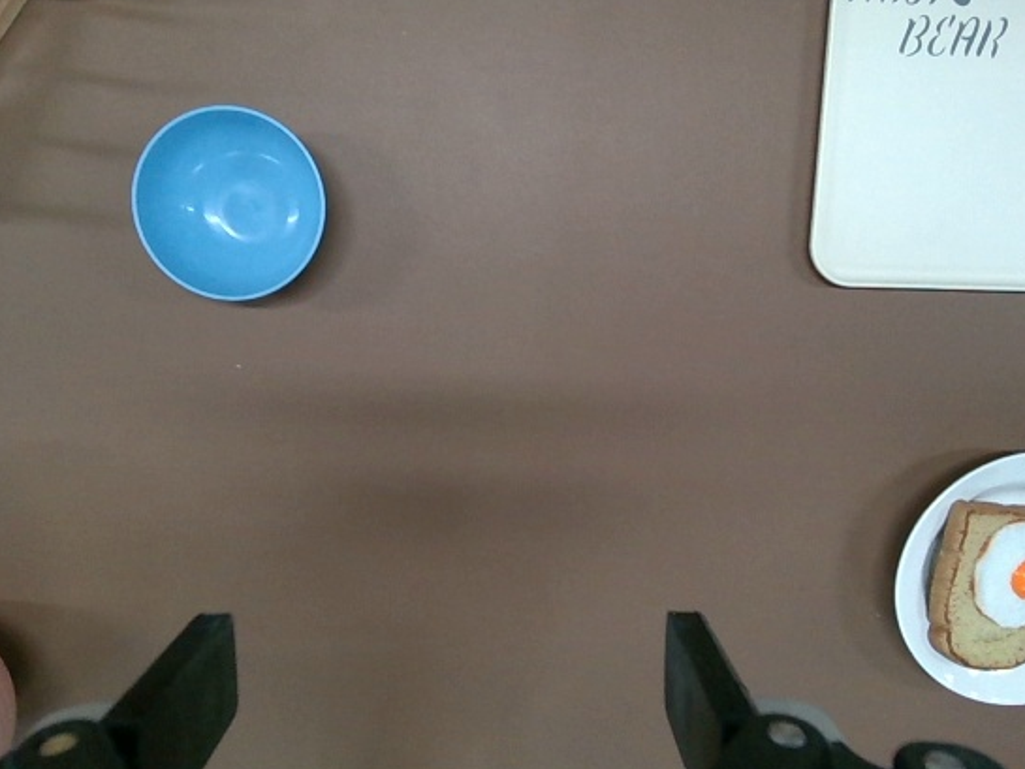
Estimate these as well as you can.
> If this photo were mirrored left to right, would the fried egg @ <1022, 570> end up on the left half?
yes
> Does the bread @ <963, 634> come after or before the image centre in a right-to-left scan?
before
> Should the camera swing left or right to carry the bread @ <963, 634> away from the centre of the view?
left
